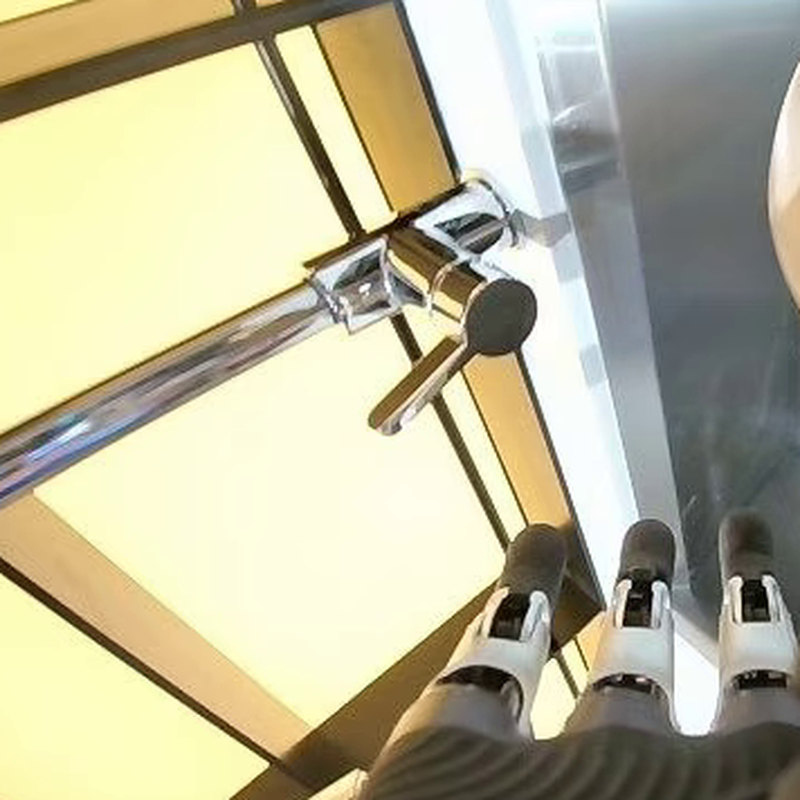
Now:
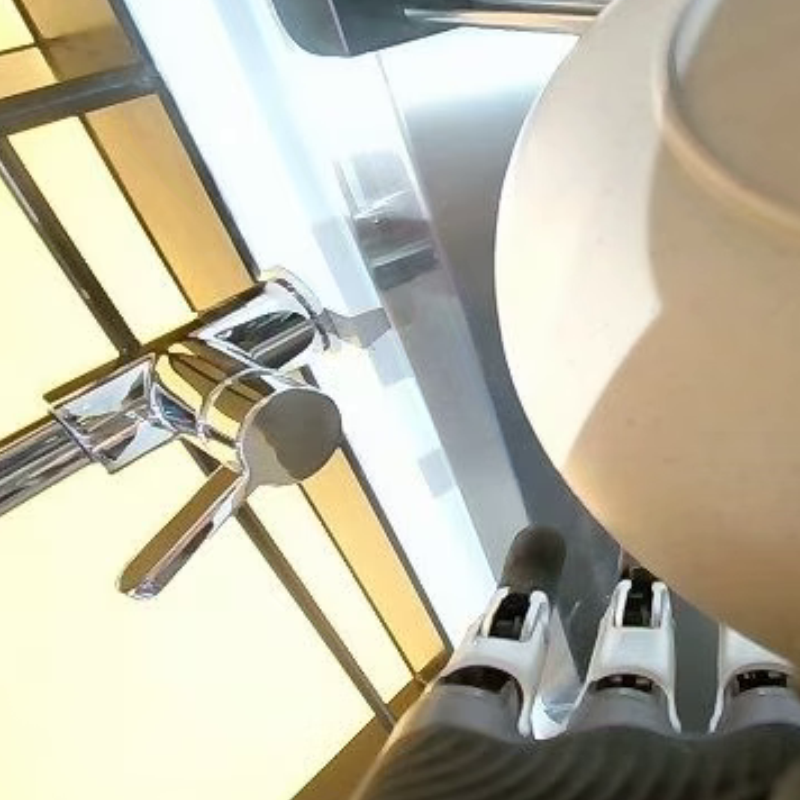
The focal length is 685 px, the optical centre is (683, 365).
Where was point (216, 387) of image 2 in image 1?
[440, 271]
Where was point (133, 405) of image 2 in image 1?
[370, 279]
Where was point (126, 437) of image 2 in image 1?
[363, 306]
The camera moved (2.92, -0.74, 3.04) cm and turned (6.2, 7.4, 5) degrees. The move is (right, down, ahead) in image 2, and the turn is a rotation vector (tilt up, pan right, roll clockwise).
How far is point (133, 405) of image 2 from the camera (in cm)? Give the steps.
Same point in image 1: (370, 279)
Lens distortion: small
Corrected for the turn = (370, 279) rotated by (-6.2, -7.4, -5) degrees = (254, 383)
Disparity in x = 254 - 133 = 121 px
Pixels from centre = 254 - 683 = -429 px
Depth = (focal length × move right - pixels from centre × move ahead) / disparity = (685 × 2.92 - (-429) × 3.04) / 121 = (2000.2 - (-1304.16)) / 121 = 3304.36 / 121 = 27.3 cm
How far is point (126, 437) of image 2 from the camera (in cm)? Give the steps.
Same point in image 1: (363, 306)
Lens distortion: small
Corrected for the turn = (363, 306) rotated by (-6.2, -7.4, -5) degrees = (247, 413)
Disparity in x = 247 - 126 = 121 px
Pixels from centre = 247 - 683 = -436 px
Depth = (focal length × move right - pixels from centre × move ahead) / disparity = (685 × 2.92 - (-436) × 3.04) / 121 = (2000.2 - (-1325.44)) / 121 = 3325.64 / 121 = 27.5 cm
